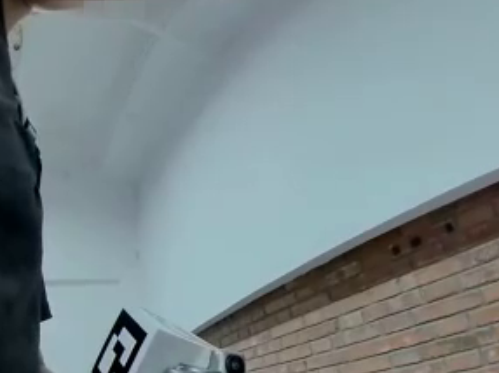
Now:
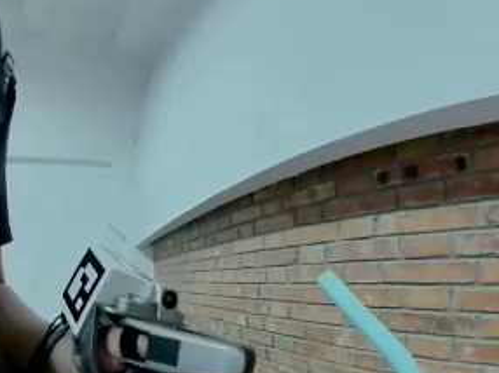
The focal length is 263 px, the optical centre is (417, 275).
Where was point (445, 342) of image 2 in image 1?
[474, 353]
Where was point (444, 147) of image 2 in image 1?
[434, 219]
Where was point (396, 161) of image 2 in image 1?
[403, 236]
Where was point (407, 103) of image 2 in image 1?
[408, 199]
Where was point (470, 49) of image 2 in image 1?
[439, 156]
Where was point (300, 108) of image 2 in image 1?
[326, 213]
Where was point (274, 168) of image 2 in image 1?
[312, 260]
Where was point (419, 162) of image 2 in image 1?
[420, 234]
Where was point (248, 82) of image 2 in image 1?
[267, 197]
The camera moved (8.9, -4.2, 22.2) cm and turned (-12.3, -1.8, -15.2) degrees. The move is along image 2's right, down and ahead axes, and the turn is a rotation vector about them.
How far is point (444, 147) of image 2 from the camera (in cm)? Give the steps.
Same point in image 1: (434, 219)
Lens distortion: too large to triangulate
Depth ~ 54.2 cm
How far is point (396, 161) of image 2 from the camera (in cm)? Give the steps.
Same point in image 1: (403, 236)
Lens distortion: too large to triangulate
Depth ~ 59.4 cm
